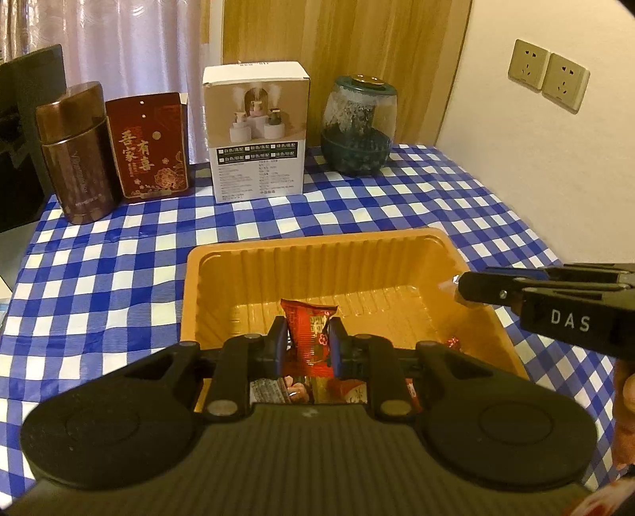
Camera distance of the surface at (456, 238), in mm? Its depth is about 416 mm.
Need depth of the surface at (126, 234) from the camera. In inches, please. Around 13.8 in.
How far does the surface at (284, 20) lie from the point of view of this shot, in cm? Roughly 36.9 cm.
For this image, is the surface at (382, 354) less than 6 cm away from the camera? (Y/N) N
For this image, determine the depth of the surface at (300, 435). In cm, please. 5.2 cm from the camera.
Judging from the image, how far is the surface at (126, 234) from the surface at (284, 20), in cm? That's roughly 40.8 cm.
